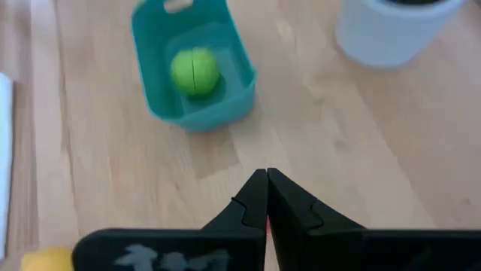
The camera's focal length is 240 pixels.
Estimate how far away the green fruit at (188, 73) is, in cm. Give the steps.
Physical span ≈ 4.7 cm
Opposite edges: (172, 77), (217, 67)
Span in pixels = sqrt((217 - 172)^2 + (77 - 67)^2) = 46 px
Depth = focal length * physical span / span in pixels = 240 * 4.7 / 46 = 24.5 cm
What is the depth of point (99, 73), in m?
0.317
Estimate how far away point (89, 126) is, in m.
0.295
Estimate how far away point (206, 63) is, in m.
0.249
